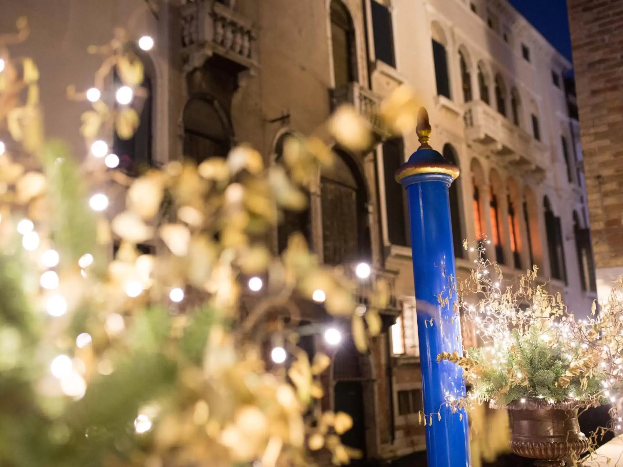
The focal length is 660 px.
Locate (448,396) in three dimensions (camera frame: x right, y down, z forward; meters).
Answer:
(0.72, 0.86, 3.44)

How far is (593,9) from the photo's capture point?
8.15 m

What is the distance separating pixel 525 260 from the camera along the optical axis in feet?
54.0

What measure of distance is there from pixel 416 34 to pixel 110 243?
875 cm

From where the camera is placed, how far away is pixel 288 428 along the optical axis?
1.92 m

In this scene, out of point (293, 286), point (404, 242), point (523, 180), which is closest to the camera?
point (293, 286)

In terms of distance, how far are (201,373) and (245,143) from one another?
7.79 metres

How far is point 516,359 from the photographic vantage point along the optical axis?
305 cm

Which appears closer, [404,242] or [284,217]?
[284,217]

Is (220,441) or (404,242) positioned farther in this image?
(404,242)

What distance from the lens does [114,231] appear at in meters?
7.00

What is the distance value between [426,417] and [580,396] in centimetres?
83

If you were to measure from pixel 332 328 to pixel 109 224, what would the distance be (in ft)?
13.5

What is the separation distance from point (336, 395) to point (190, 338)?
9078 millimetres

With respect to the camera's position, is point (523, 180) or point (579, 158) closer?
point (523, 180)

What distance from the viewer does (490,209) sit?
15.1 meters

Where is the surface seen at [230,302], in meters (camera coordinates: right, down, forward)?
(-0.79, 0.67, 6.47)

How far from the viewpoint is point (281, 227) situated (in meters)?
9.43

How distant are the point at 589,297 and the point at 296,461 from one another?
19.0 metres

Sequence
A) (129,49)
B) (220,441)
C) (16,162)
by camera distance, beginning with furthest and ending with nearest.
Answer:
(129,49) → (16,162) → (220,441)

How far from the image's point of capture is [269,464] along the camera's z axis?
1.59 meters

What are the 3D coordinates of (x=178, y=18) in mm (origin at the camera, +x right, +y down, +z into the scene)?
(-1651, -2674, 8231)

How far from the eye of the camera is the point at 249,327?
8358 mm
